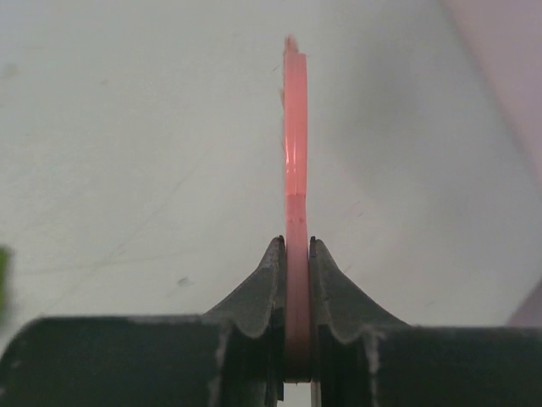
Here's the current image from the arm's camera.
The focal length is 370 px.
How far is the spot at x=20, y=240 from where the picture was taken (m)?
0.337 m
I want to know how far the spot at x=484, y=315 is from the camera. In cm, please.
49.4 cm
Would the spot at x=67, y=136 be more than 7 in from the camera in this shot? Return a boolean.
true
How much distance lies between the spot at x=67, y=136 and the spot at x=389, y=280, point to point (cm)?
37.9 cm
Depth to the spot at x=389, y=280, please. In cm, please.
44.6 cm
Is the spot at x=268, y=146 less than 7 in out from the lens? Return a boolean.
false
